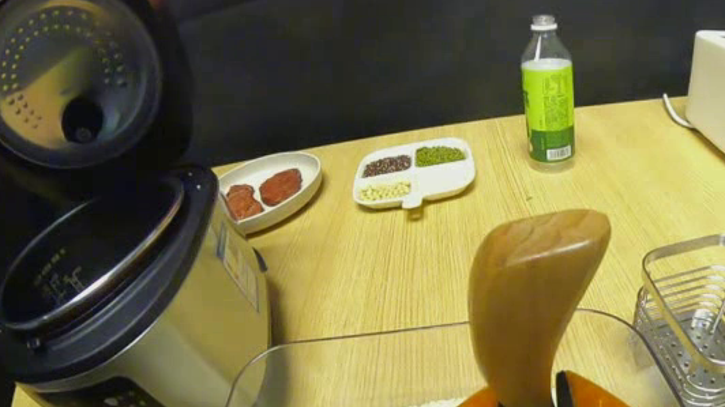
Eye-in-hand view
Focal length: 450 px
**Question:** Camera distance of point <360, 249>?
**Answer:** 18.3 inches

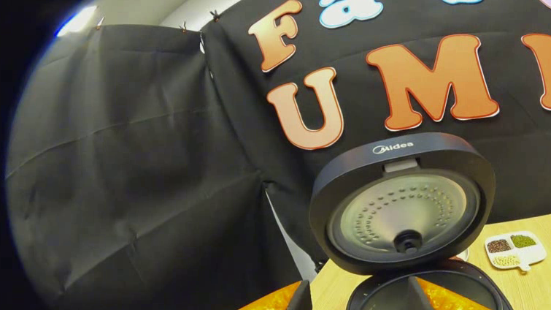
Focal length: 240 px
**Question:** Camera distance of point <478, 208>?
**Answer:** 7.4 inches

